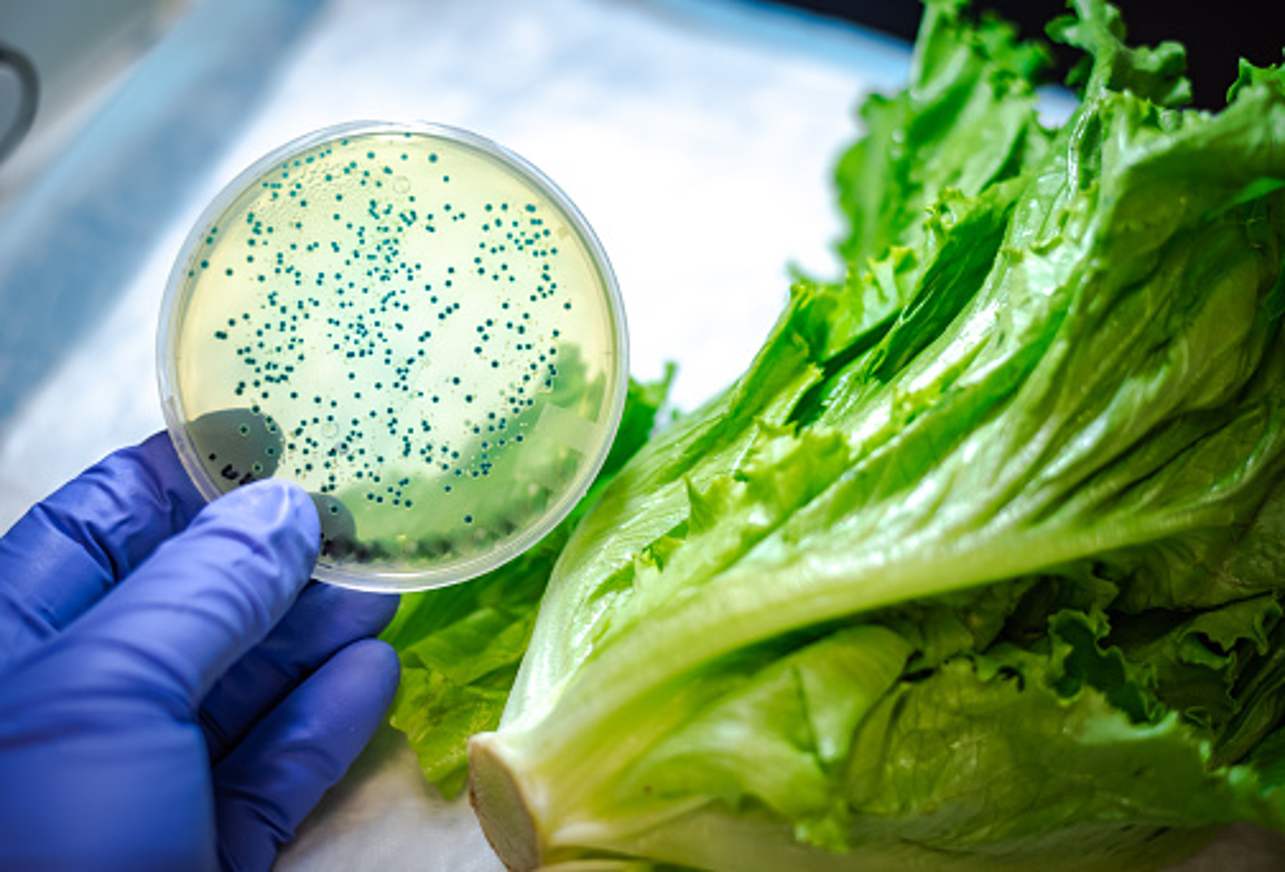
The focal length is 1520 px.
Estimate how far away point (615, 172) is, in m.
0.426
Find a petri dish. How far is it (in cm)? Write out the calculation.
Position in the image: (399, 348)
Opposite edges: (210, 210), (587, 485)
Size in the image = √((587 - 210)² + (485 - 210)²) = 467 px
Physical size ≈ 9.1 cm
Depth = focal length × physical size / size in the image = 1520 × 9.1 / 467 = 29.6 cm
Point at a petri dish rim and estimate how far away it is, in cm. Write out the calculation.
Position in the image: (182, 299)
Opposite edges: (197, 218), (590, 483)
Size in the image = √((590 - 197)² + (483 - 218)²) = 474 px
Physical size ≈ 9.1 cm
Depth = focal length × physical size / size in the image = 1520 × 9.1 / 474 = 29.2 cm
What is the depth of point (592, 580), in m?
0.298
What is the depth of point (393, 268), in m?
0.293
